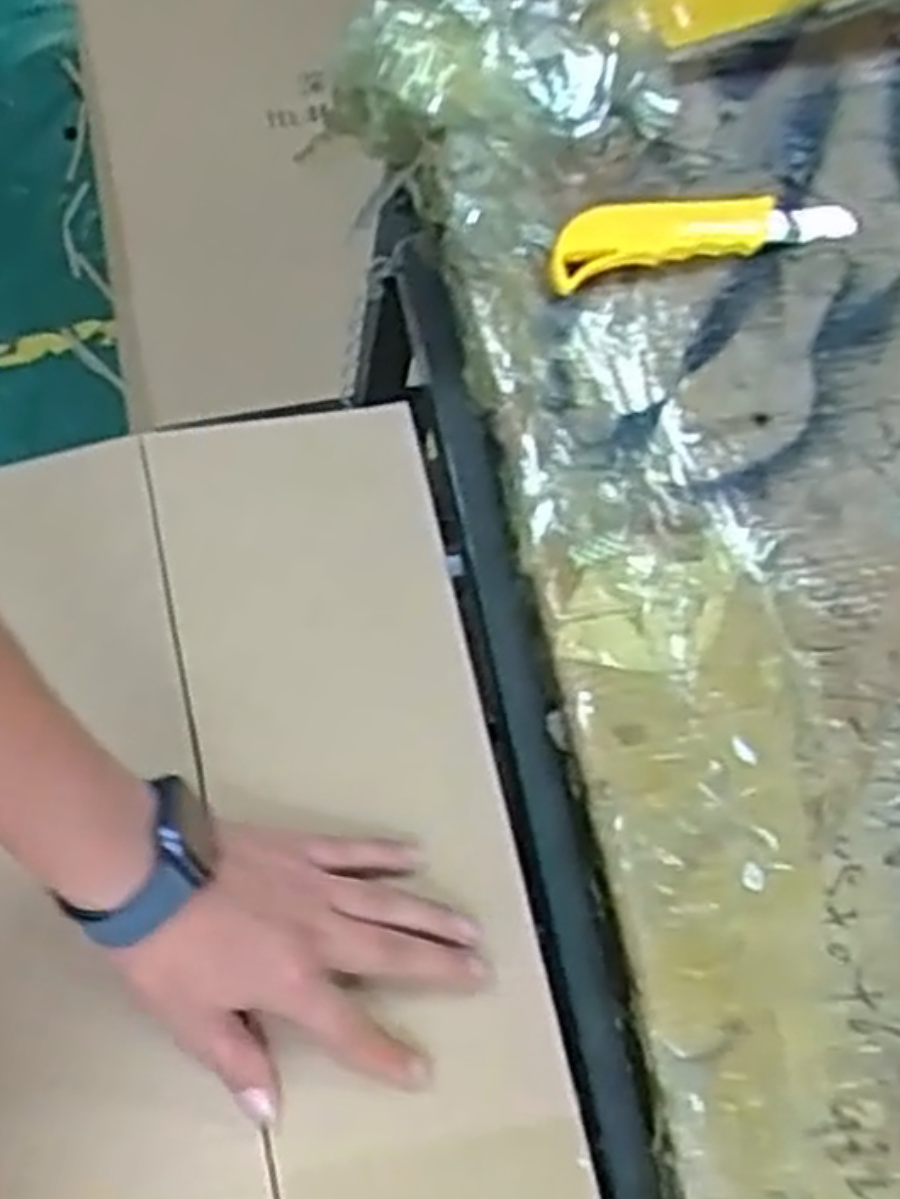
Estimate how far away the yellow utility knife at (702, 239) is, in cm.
70.5
